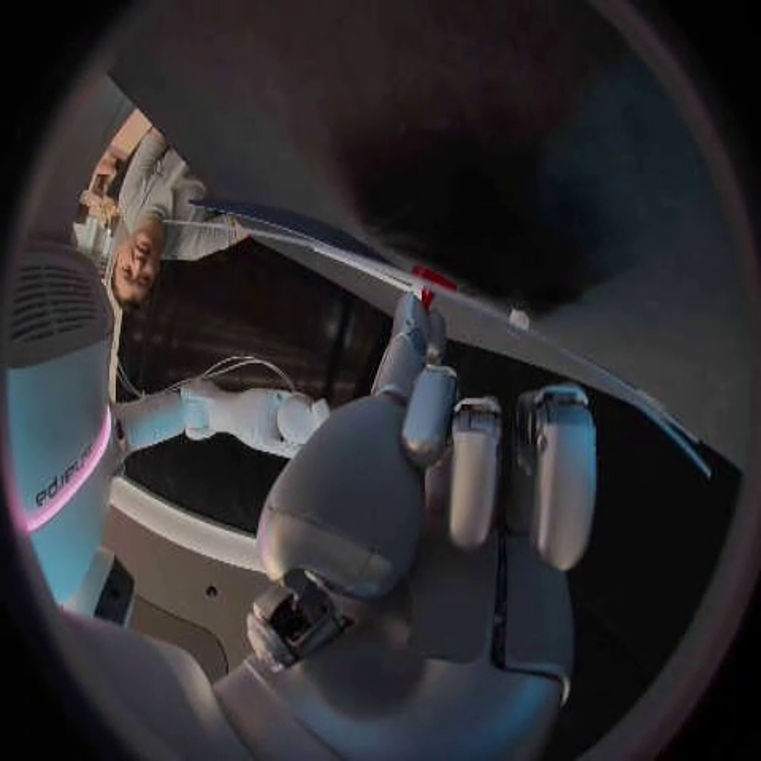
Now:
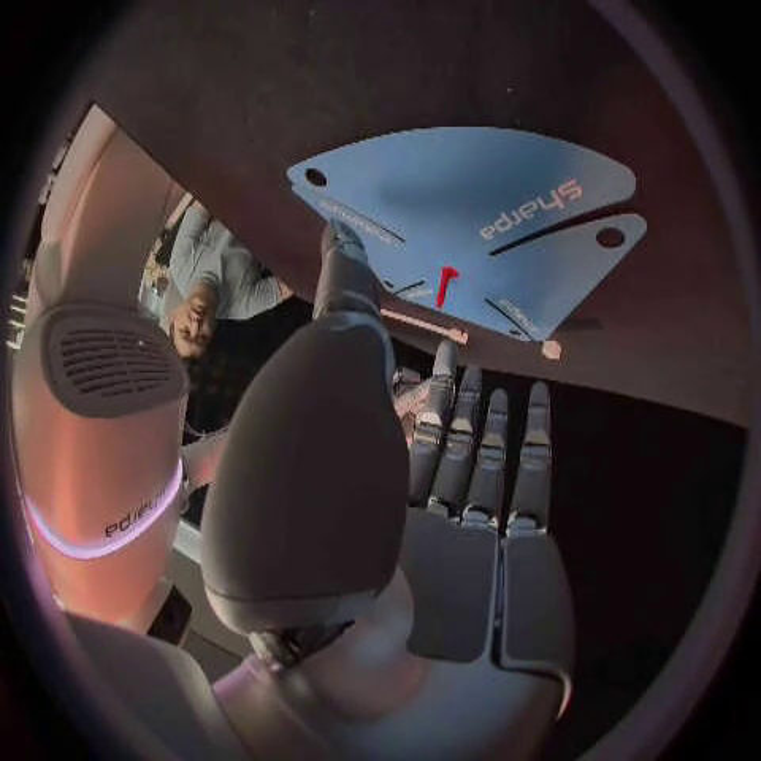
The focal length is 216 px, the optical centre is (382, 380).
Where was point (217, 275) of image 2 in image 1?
[167, 209]
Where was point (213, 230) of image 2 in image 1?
[167, 160]
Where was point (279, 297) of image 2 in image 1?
[233, 237]
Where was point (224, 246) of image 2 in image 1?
[177, 177]
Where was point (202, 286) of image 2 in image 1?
[149, 220]
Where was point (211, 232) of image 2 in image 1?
[166, 161]
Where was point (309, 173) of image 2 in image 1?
moved
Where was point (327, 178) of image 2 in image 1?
moved
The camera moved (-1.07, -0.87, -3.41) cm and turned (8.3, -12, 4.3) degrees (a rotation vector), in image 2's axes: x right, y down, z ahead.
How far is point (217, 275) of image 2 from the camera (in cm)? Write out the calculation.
Match in image 1: (167, 209)
Lens distortion: too large to triangulate
Depth ≈ 67.7 cm
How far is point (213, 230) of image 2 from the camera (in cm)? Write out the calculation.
Match in image 1: (167, 160)
Lens distortion: too large to triangulate
Depth ≈ 63.8 cm
